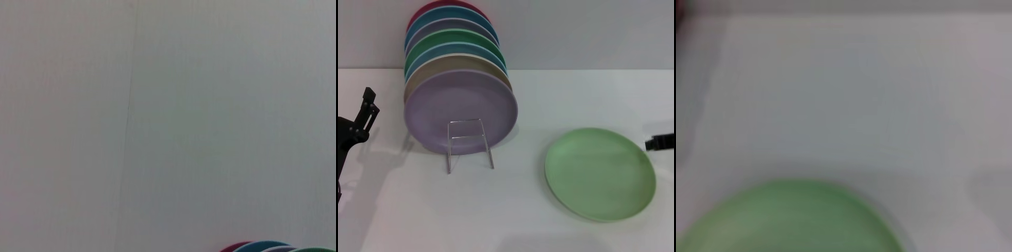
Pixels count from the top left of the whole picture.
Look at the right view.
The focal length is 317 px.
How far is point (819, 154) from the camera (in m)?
0.285
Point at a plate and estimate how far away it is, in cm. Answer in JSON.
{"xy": [791, 220], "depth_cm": 26.1}
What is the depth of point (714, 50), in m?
0.362
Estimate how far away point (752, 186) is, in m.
0.280
